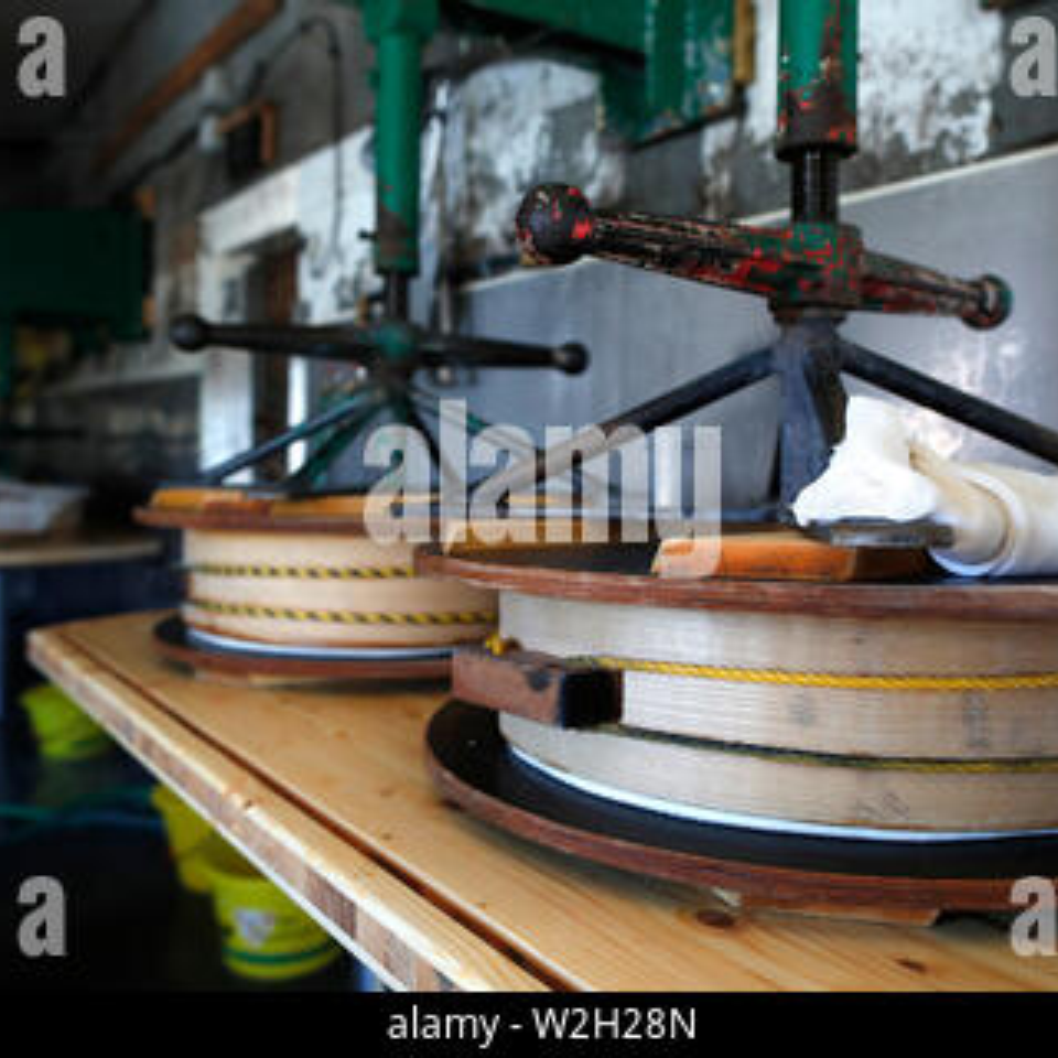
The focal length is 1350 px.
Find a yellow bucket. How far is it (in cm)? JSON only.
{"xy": [262, 924], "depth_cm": 285.9}
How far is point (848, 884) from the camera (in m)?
1.033
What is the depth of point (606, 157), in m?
2.709
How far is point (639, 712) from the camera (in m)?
1.158
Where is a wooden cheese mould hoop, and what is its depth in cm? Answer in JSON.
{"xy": [305, 580], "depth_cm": 174.2}
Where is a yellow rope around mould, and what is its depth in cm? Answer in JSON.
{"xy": [897, 679], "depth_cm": 107.8}
